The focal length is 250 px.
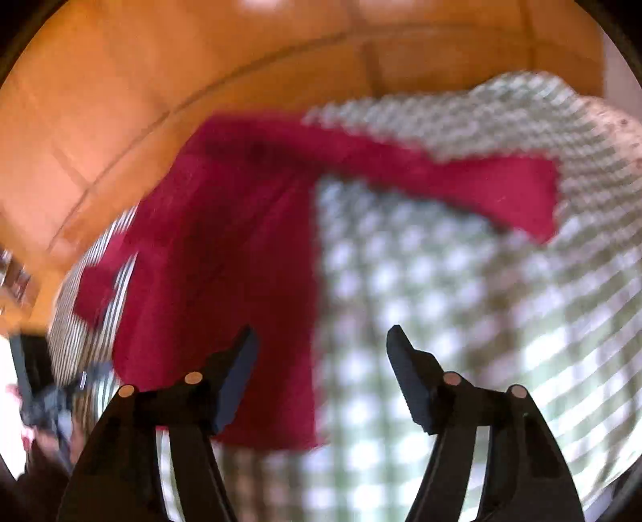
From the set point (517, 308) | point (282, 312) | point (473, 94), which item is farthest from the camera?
point (473, 94)

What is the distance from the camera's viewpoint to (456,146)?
0.825 ft

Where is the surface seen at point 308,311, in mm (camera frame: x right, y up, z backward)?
(-9, -34, -190)

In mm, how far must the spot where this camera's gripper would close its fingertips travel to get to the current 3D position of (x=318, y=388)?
52

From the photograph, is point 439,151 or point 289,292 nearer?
point 289,292

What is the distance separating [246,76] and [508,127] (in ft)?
1.47

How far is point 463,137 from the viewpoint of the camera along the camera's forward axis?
253mm

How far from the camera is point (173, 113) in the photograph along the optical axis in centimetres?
36.8

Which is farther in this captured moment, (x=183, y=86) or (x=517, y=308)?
(x=183, y=86)

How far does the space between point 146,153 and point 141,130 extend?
0.209 feet

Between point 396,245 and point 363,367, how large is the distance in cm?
9.9

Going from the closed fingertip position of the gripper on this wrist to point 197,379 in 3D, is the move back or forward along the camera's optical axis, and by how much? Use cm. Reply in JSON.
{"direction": "back", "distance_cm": 6.0}

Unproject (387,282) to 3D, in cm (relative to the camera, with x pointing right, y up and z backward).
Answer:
(5.0, -1.0, -17.9)

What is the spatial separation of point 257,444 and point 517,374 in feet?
0.60

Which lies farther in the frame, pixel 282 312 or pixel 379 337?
pixel 282 312

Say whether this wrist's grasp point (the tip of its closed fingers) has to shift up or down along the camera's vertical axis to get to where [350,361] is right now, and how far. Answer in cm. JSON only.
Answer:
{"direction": "down", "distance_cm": 2.6}

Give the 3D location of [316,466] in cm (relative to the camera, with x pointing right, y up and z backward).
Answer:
(-0.2, -12.9, -12.3)

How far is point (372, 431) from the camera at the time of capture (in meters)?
0.13

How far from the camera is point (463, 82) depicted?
33.2cm

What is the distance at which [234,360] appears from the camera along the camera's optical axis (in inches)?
3.18

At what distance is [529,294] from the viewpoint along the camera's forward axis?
12.8 cm

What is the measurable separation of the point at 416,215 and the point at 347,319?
0.11m

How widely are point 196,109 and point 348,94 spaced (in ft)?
0.99

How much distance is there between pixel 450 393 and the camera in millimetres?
62

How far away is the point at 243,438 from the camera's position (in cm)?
14.9

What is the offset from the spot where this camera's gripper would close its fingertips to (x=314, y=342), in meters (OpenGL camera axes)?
(-0.005, -0.018, -0.045)

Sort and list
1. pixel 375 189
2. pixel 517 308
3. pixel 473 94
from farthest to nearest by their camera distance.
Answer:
pixel 473 94, pixel 375 189, pixel 517 308
